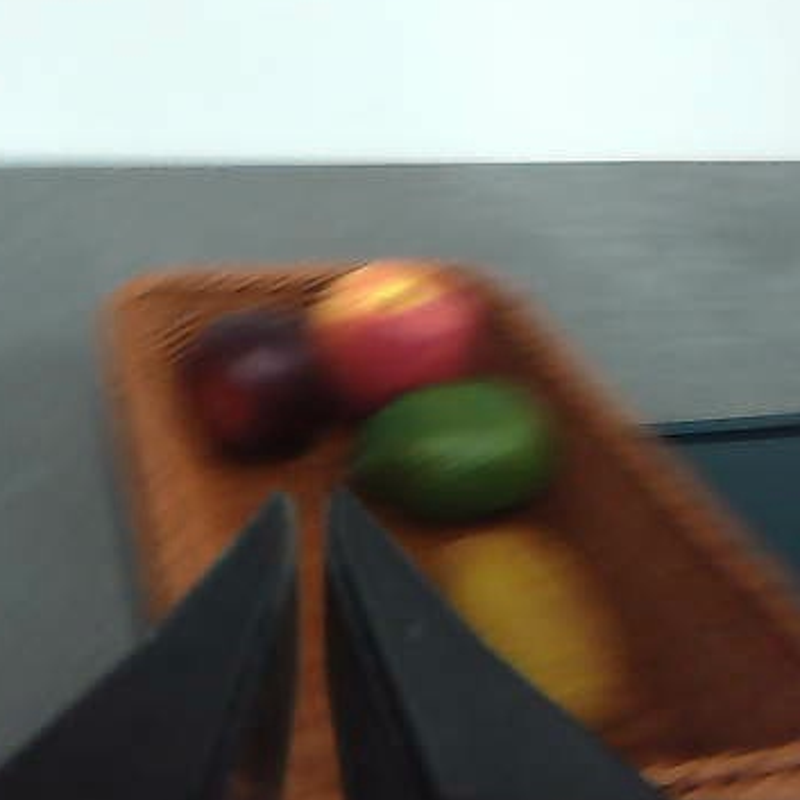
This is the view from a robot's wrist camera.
Given a maximum jaw aperture of 2.3 centimeters, is the green fruit at pixel (463, 449) too wide to be grasped between the jaws?

Yes

Seen from the wrist camera, is moving the green fruit at pixel (463, 449) toward the wicker basket at pixel (755, 705) a move to the right or to the left?

Right

In the wrist camera image, which vertical direction is the wicker basket at pixel (755, 705) from the green fruit at pixel (463, 449)? Reply with down or up.

Down

